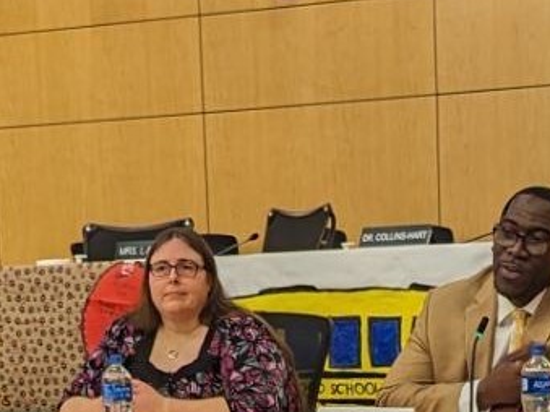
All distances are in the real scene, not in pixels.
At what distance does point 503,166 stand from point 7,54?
8.92ft

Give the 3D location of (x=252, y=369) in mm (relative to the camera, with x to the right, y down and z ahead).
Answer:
(-42, 342, 2843)

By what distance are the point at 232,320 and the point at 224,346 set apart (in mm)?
70

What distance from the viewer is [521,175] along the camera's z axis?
20.3ft

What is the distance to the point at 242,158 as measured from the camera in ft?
22.3

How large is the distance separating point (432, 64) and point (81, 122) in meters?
1.88

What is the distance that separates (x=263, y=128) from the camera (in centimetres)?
675

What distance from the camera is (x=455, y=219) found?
20.9 ft

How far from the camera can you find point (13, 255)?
7285 mm

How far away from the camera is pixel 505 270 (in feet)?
8.98

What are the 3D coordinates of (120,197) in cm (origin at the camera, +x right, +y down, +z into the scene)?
(-77, -4, 702)

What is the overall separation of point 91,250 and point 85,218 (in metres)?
2.43

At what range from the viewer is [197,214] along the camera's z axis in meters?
6.90

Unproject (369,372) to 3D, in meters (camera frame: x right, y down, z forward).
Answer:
(0.29, 0.51, 4.08)

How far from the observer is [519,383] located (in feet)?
8.47

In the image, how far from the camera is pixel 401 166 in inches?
255

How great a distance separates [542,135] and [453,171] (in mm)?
473
